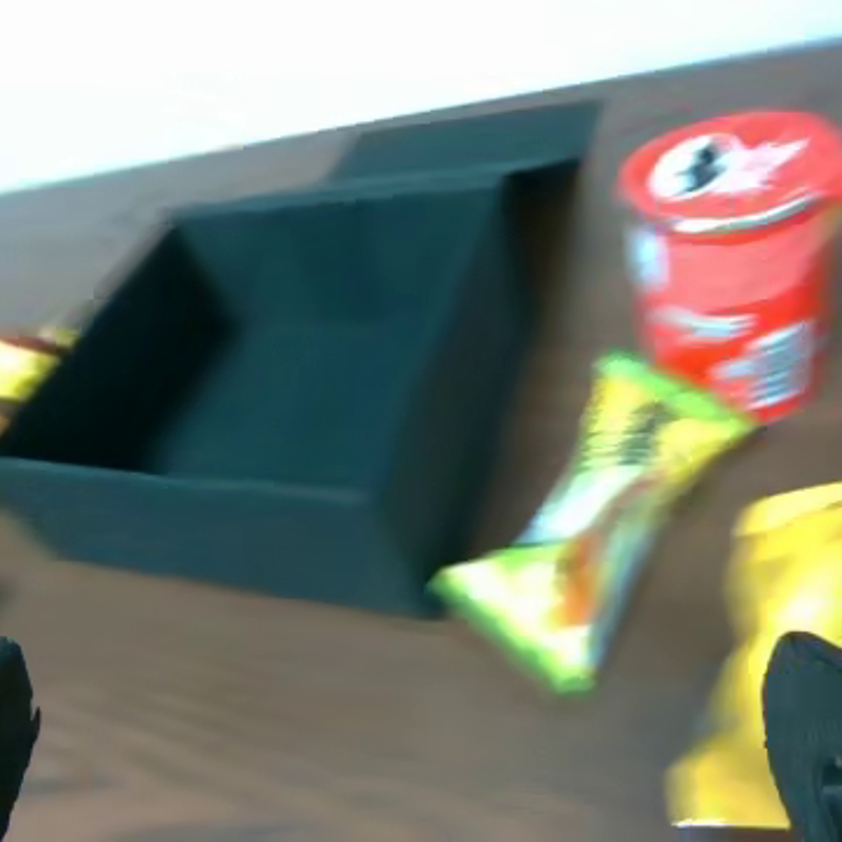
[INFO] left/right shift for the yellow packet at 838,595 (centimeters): 13.7 to the right
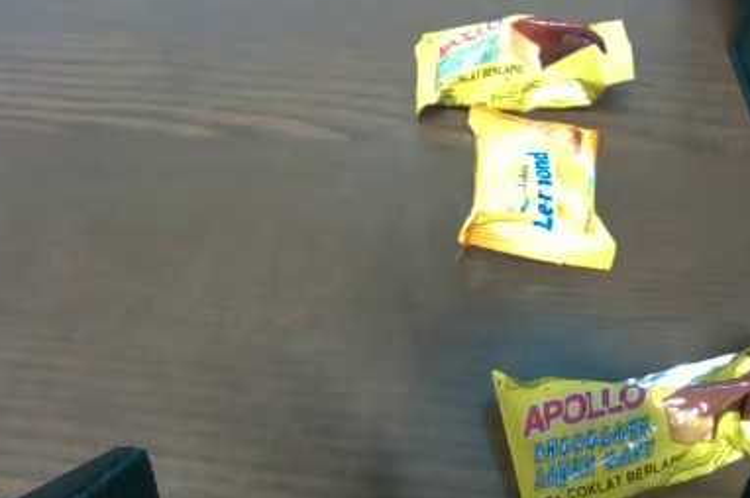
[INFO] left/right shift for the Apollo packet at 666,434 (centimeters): 6.5 to the right
